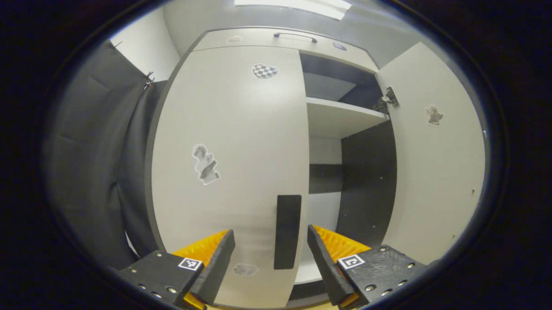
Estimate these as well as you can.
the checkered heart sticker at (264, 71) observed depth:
22.1 cm
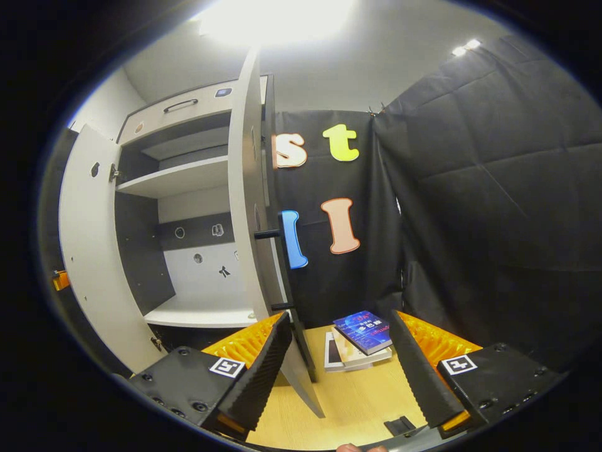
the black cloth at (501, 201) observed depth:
36.8 cm
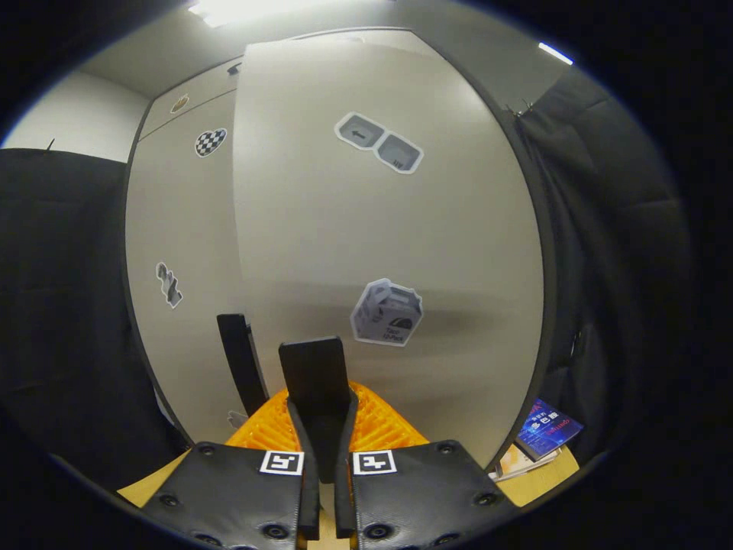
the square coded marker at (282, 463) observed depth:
5.2 cm
